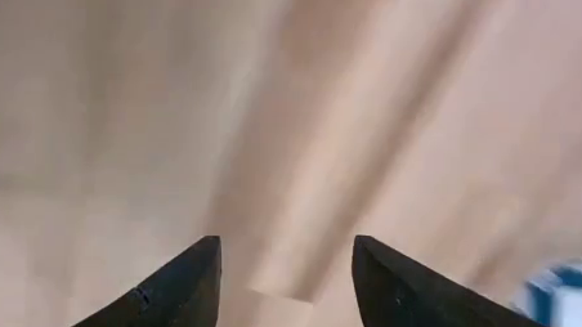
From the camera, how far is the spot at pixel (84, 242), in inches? Depth: 8.9 in.
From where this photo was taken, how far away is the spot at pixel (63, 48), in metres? Estimated at 0.175 m.
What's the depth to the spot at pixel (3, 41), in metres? 0.171 m or so.
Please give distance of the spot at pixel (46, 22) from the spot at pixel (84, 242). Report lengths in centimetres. roughly 12.1 cm
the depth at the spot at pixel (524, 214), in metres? Around 0.251 m.
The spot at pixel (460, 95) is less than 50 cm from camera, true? yes
